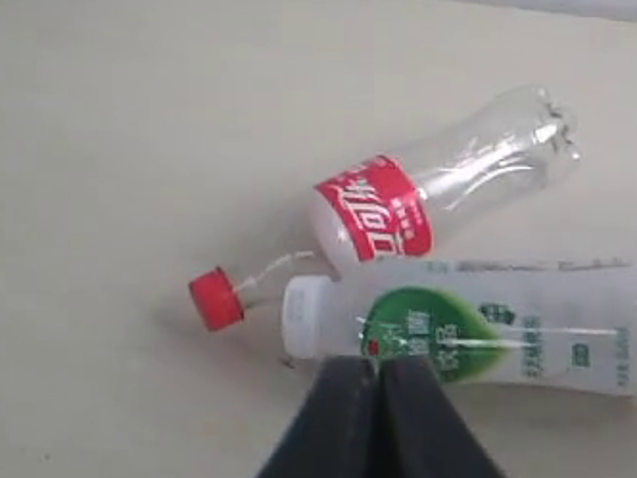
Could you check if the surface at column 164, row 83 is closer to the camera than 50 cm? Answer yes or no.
no
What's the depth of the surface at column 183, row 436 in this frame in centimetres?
approximately 48.9 cm
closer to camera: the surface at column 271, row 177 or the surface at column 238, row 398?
the surface at column 238, row 398
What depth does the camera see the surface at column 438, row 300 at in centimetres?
approximately 44.3 cm
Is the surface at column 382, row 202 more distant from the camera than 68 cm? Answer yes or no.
no
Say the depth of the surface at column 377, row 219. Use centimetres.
approximately 50.5 cm
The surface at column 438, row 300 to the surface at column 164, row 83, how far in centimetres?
approximately 37.2 cm
